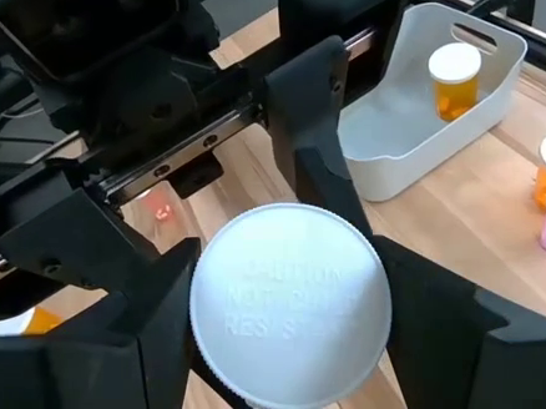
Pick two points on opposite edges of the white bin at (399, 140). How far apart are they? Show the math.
Actual size ≈ 20.9 cm
Opposite edges: (368, 199), (483, 20)
Size in pixels = √((483 - 368)² + (199 - 20)²) = 213 px
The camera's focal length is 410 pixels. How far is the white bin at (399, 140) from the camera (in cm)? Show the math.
Distance = focal length × actual size / size in pixels = 410 × 20.9 / 213 = 40.2 cm
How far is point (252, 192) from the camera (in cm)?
47.4
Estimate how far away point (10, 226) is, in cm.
12.5
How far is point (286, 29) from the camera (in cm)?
15.1
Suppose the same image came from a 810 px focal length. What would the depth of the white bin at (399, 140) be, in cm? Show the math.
Distance = focal length × actual size / size in pixels = 810 × 20.9 / 213 = 79.5 cm
